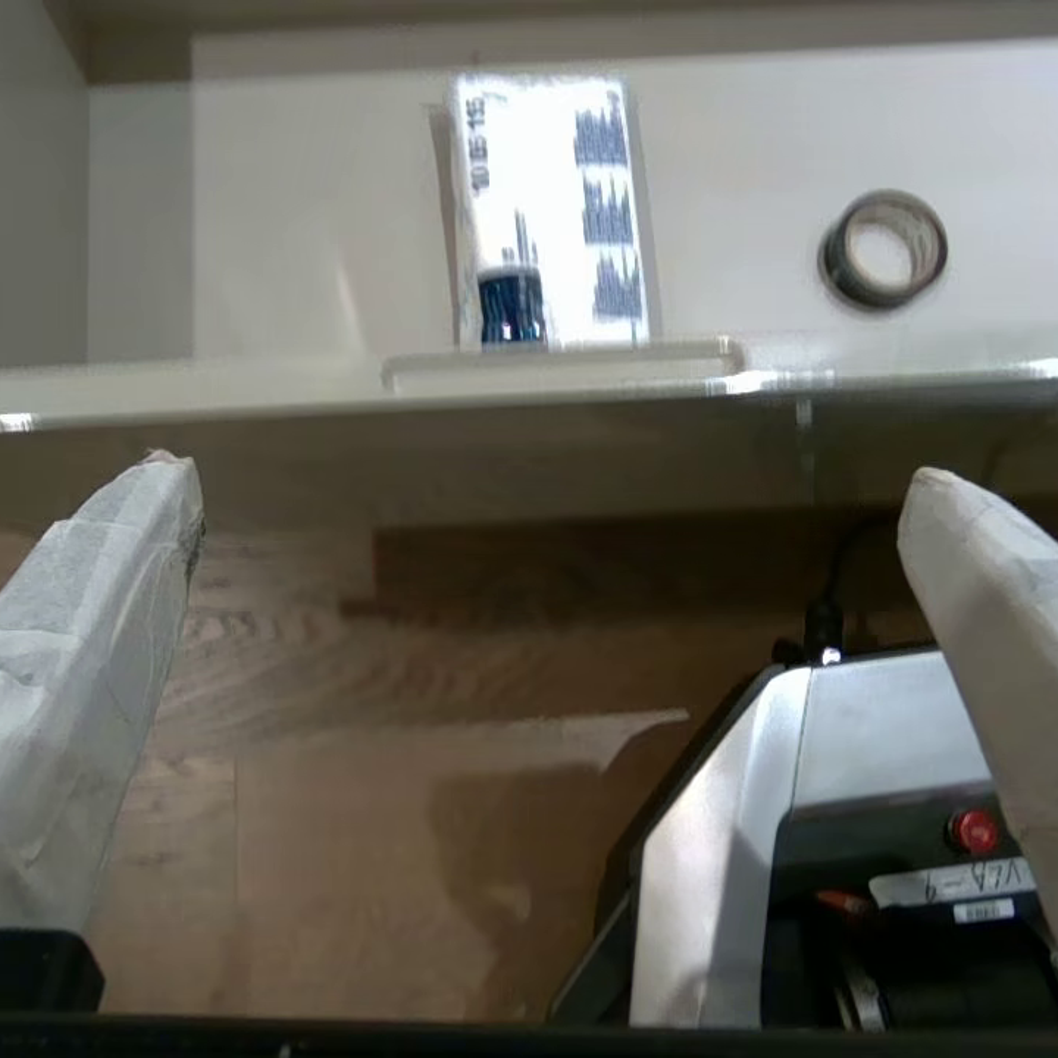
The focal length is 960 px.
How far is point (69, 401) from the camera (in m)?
0.307
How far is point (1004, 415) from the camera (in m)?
0.358
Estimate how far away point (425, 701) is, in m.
0.868
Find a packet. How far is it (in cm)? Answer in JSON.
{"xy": [551, 209], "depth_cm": 49.5}
